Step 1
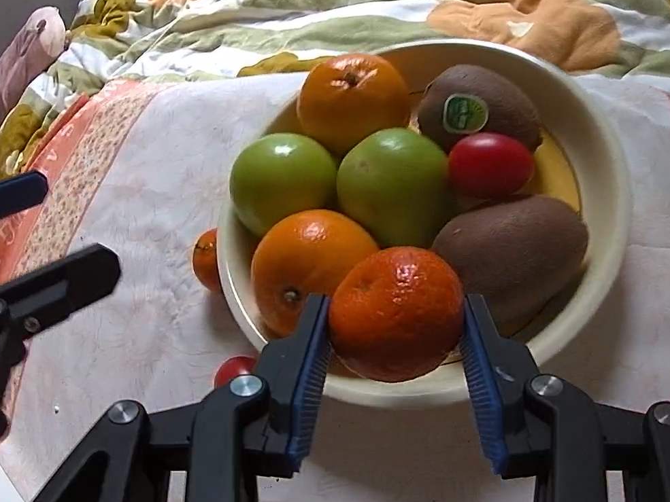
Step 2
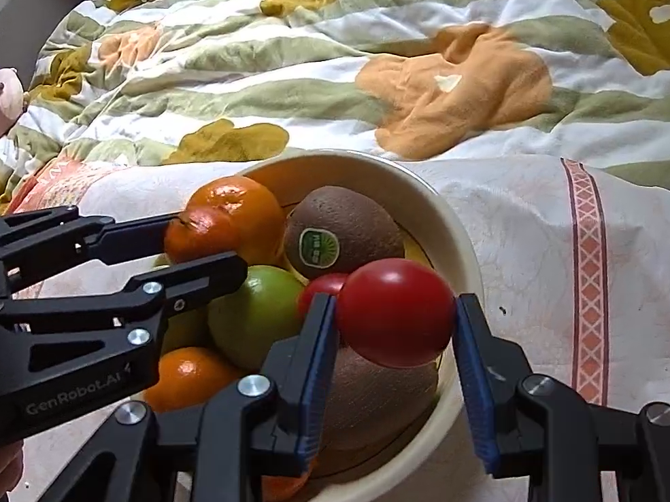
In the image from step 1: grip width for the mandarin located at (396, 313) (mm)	35
